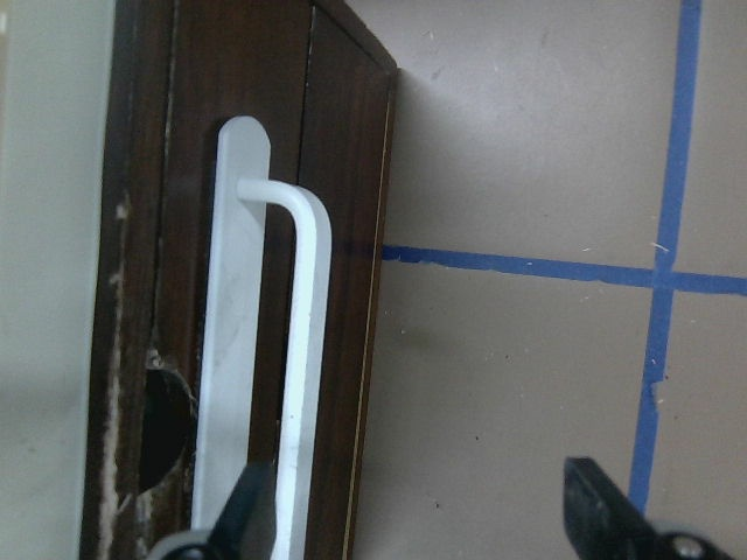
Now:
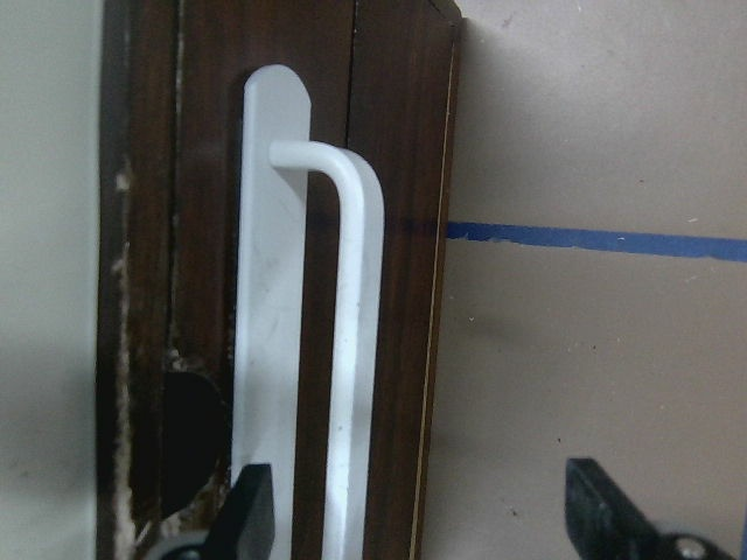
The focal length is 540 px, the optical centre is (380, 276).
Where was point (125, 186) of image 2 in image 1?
[123, 214]
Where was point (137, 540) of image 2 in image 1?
[118, 510]
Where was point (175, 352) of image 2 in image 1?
[155, 352]
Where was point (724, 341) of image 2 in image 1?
[610, 350]
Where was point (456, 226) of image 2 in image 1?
[391, 250]
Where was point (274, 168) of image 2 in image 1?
[240, 201]
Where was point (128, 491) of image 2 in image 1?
[114, 467]
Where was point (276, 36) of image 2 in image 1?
[244, 91]
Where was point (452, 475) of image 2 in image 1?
[384, 474]
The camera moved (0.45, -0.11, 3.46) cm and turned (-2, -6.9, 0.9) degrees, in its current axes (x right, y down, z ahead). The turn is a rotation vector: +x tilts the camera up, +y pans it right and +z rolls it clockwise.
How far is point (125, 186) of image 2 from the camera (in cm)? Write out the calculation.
Match in image 1: (123, 214)
Lens distortion: small
With the camera's turn undone = (123, 214) rotated by (2, 6.9, -0.9) degrees = (197, 202)
Shift in x = 197 - 125 = 72 px
Pixels from centre = 197 - 380 = -183 px
Depth = (focal length * move right - pixels from centre * move ahead) / shift = (540 * 0.45 - (-183) * 3.46) / 72 = (243 - (-633.18)) / 72 = 876.18 / 72 = 12.2 cm
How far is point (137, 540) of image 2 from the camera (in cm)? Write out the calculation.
Match in image 1: (118, 510)
Lens distortion: small
With the camera's turn undone = (118, 510) rotated by (2, 6.9, -0.9) degrees = (201, 481)
Shift in x = 201 - 137 = 64 px
Pixels from centre = 201 - 380 = -179 px
Depth = (focal length * move right - pixels from centre * move ahead) / shift = (540 * 0.45 - (-179) * 3.46) / 64 = (243 - (-619.34)) / 64 = 862.34 / 64 = 13.5 cm
